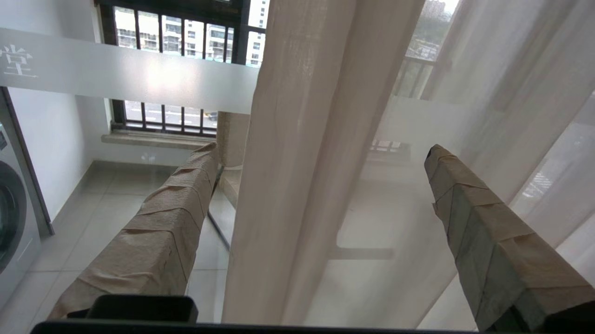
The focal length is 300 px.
Operator: Estimate depth: the spot at pixel column 96, row 223. Answer in m. A rough figure will do.
Robot: 1.6 meters, roughly.
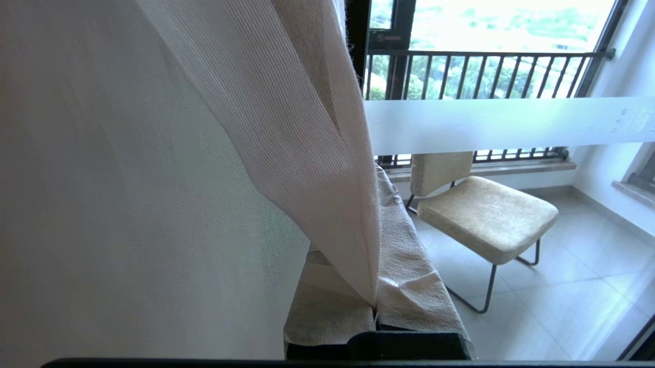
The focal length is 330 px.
Operator: Estimate depth: the spot at pixel column 165, row 87. Answer in m. A rough figure will do.
Robot: 0.3 meters, roughly.
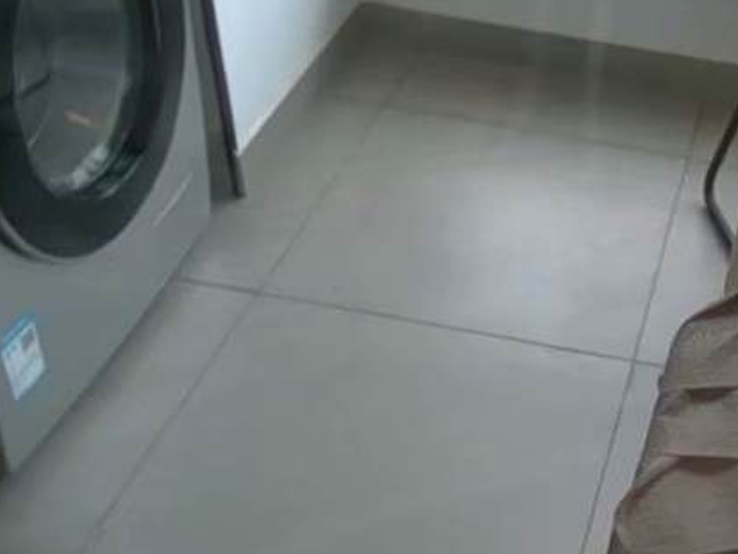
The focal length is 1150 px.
Operator: Estimate depth: the spot at pixel column 58, row 272. Answer in m. A rough figure will do.
Robot: 1.5 meters, roughly.
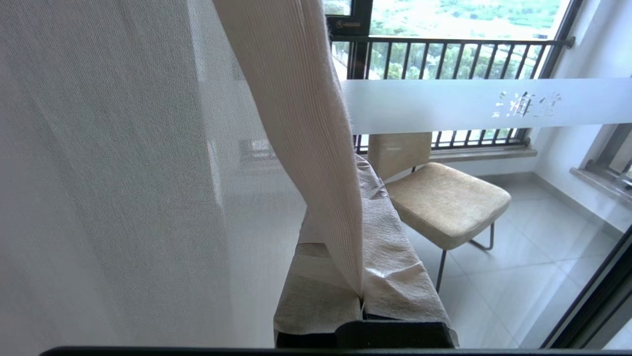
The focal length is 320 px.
Operator: Estimate depth: the spot at pixel column 583, row 328. Answer in m. A rough figure will do.
Robot: 0.8 meters, roughly.
